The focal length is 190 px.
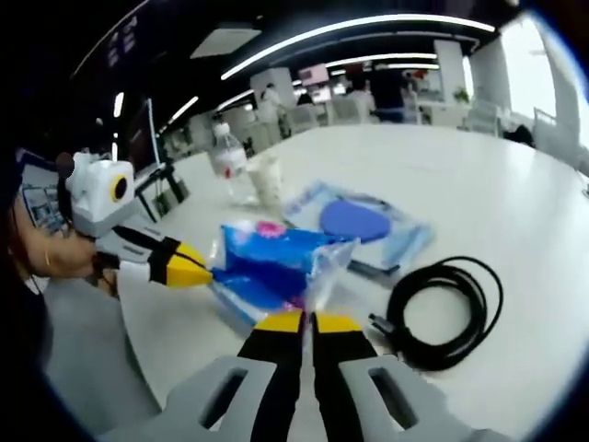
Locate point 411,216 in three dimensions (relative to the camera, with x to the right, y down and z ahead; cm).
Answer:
(14.8, -1.1, 24.0)

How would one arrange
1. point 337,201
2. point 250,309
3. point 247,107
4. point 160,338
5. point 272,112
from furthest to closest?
point 247,107
point 272,112
point 337,201
point 160,338
point 250,309

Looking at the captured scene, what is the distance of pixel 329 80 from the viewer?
110.34 inches

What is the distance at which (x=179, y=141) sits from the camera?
4495mm

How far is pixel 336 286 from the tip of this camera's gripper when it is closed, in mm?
71

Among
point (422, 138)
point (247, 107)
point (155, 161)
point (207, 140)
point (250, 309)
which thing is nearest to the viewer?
point (250, 309)

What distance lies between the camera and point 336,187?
0.327 metres

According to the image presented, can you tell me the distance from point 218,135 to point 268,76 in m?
5.346

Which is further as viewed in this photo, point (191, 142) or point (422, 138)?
point (191, 142)

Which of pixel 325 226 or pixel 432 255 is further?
pixel 325 226

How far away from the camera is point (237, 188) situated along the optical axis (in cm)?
39.0

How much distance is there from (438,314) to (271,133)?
12.323ft

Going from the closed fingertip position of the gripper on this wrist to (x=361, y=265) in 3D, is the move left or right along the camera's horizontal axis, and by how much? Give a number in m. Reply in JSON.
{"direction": "right", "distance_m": 0.049}

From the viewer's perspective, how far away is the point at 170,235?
397 millimetres

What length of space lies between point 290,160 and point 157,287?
0.512m

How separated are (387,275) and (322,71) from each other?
3.651m

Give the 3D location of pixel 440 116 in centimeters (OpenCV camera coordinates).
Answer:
(196.0, -155.9, 198.1)

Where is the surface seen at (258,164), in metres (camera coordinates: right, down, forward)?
(-0.090, -0.120, 0.368)

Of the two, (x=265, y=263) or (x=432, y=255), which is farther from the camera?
(x=432, y=255)

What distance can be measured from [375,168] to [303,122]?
9.378ft

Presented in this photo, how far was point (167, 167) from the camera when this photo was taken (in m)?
0.560

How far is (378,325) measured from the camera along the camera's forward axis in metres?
0.132

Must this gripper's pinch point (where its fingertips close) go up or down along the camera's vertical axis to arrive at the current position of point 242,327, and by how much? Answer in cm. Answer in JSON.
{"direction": "down", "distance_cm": 5.0}

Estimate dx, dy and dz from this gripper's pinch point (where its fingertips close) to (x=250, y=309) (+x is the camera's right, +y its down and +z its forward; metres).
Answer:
(-0.054, 0.013, 0.015)

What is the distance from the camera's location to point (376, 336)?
140 millimetres

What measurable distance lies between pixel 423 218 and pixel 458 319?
0.156 m

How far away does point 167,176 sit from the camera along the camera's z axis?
636 mm
